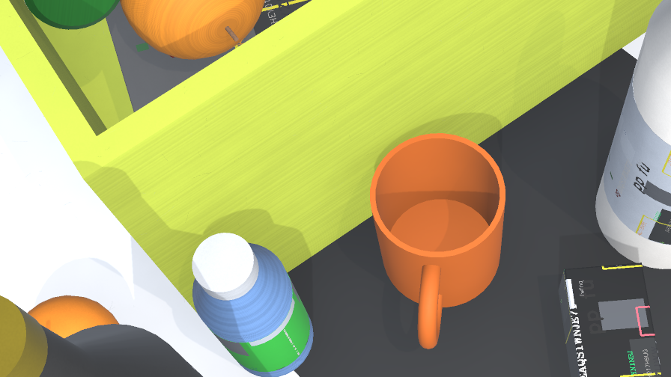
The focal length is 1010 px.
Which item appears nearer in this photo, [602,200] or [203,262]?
[203,262]

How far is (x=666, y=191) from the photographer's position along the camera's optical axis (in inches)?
19.67

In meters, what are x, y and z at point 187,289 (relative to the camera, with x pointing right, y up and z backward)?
(-0.081, -0.055, -0.552)

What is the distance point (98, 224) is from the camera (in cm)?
64.8

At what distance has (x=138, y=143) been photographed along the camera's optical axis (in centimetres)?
41.5

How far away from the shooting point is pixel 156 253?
1.637 ft

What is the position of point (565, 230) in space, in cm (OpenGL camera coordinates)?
(13.8, -2.5, -60.8)

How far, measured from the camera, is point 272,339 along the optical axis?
20.84 inches

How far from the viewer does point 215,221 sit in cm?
50.9

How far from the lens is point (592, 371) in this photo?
0.53m

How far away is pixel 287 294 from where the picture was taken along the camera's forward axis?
1.687ft

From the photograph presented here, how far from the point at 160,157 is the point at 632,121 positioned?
0.735ft

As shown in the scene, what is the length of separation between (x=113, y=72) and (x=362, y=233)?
210 millimetres

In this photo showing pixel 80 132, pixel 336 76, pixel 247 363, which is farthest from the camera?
pixel 247 363

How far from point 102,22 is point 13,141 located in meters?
0.10

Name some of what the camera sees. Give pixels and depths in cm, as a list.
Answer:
- mug (438, 215): 61.7 cm
- bottle (251, 305): 49.7 cm

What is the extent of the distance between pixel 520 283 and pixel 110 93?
11.80 inches

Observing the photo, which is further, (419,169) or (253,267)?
(419,169)
